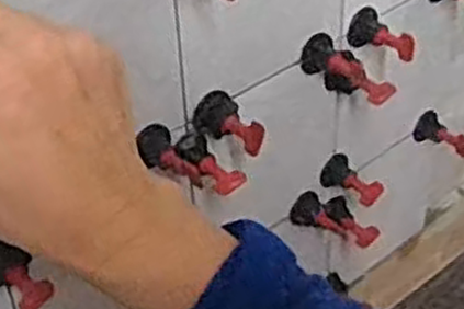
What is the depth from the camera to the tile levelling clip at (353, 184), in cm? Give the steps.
Edges: (325, 163), (375, 203)
Actual span across the line of sight ≈ 5.3 cm
Apparent span = √((375 - 325)² + (203 - 163)²) = 64 px
Focal length ≈ 840 px
Depth = focal length × actual span / apparent span = 840 × 5.3 / 64 = 69.6 cm
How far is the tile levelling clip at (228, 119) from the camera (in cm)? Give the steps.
Edges: (197, 103), (263, 143)
Actual span across the line of sight ≈ 5.1 cm
Apparent span = √((263 - 197)² + (143 - 103)²) = 77 px
Depth = focal length × actual span / apparent span = 840 × 5.1 / 77 = 55.6 cm
